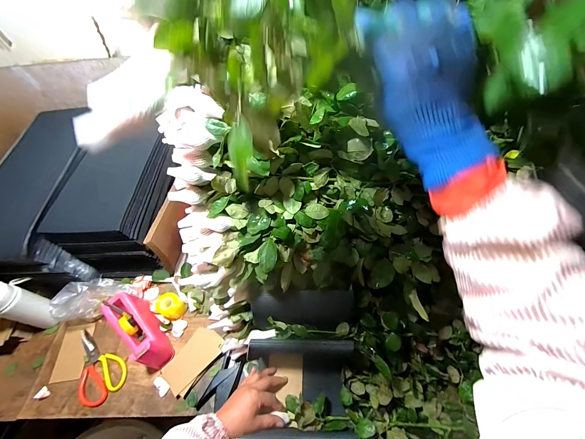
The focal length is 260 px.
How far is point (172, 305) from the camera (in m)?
0.71
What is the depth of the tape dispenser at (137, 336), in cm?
68.2
